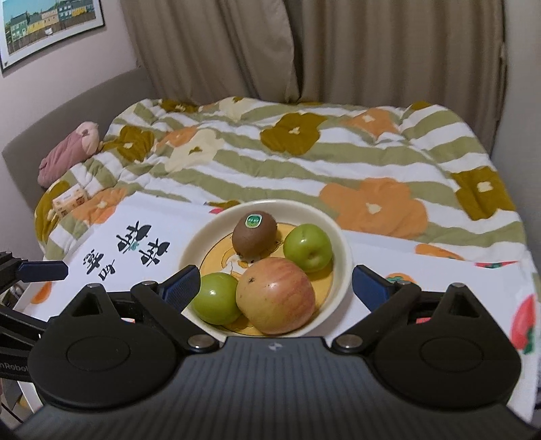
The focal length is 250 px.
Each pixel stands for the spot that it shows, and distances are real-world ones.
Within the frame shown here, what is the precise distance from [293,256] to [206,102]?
59.24 inches

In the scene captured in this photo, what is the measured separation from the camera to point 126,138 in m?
1.074

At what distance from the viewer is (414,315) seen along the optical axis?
0.079m

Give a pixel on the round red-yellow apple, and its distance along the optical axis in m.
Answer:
(276, 294), 0.189 m

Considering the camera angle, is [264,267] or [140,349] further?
[264,267]

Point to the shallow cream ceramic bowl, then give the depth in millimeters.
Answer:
(342, 244), 267 millimeters

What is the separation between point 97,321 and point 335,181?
68.5 centimetres

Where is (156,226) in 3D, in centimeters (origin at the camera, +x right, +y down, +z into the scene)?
(-19.5, 3.2, 38.7)

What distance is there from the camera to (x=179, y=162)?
0.925m

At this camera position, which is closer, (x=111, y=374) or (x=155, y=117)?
(x=111, y=374)

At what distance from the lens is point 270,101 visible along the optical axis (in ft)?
4.015

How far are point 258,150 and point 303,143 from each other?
16.4 cm

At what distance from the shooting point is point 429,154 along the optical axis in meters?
0.745

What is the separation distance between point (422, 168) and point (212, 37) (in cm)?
120.7

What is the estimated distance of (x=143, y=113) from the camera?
47.11 inches

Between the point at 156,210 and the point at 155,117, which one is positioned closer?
the point at 156,210

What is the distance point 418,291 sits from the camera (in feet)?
0.261

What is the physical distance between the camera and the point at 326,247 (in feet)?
0.839

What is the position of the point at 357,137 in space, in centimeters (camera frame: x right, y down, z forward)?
(27.0, -22.6, 76.4)
